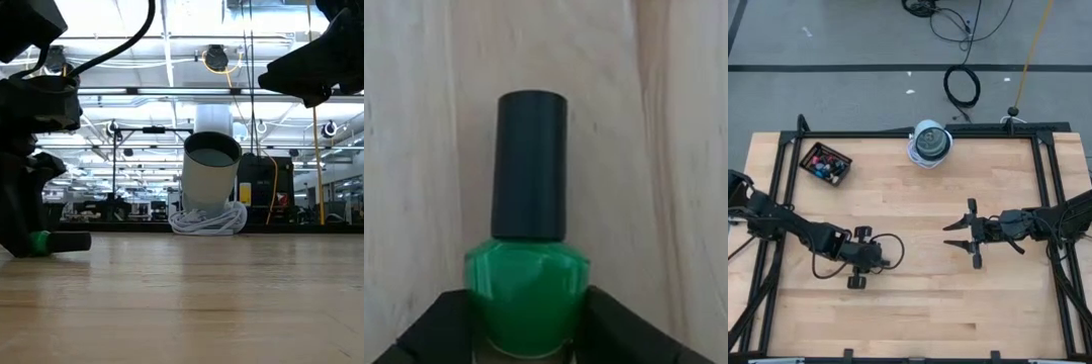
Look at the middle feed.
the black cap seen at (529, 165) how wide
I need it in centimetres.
1.4 centimetres
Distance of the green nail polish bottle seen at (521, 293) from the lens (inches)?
3.3 inches
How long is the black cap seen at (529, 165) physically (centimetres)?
2.9 centimetres
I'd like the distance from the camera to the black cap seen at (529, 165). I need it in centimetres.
8.8 centimetres
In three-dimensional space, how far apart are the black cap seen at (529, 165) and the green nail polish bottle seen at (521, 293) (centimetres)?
2.3 centimetres
